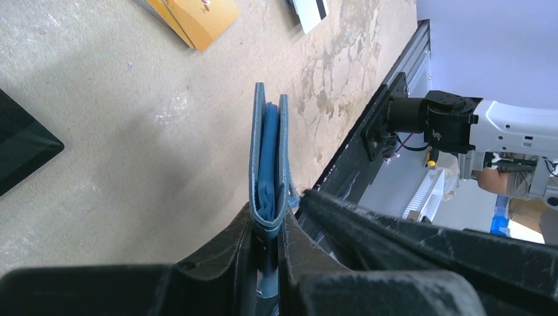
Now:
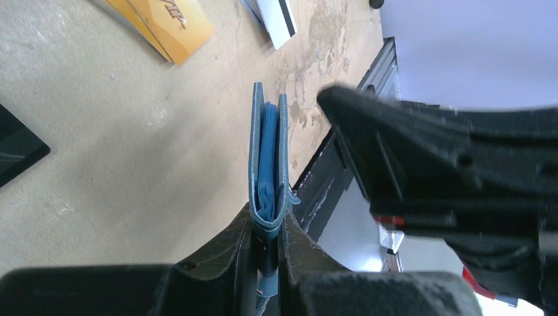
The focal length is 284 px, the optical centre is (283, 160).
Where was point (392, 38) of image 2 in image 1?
[427, 21]
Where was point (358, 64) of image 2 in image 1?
[390, 49]
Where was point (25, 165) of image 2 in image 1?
[38, 163]
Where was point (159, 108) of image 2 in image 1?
[180, 98]
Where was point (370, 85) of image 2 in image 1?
[401, 73]
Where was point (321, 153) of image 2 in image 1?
[347, 146]
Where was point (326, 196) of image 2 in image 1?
[350, 191]
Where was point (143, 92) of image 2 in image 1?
[162, 81]
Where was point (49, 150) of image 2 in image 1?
[63, 146]
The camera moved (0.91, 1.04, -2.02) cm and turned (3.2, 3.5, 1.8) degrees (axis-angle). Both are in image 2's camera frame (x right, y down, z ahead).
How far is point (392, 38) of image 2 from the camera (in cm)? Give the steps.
Match in image 1: (427, 21)
Lens distortion: small
Corrected for the turn = (427, 21) rotated by (-3.2, -3.5, -1.8) degrees = (399, 40)
Shift in x = 399 - 392 = 7 px, too small to triangulate
Depth ≈ 70.4 cm
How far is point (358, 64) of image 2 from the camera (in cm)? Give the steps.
Match in image 1: (390, 49)
Lens distortion: small
Corrected for the turn = (390, 49) rotated by (-3.2, -3.5, -1.8) degrees = (366, 66)
Shift in x = 366 - 358 = 8 px, too small to triangulate
Depth ≈ 55.7 cm
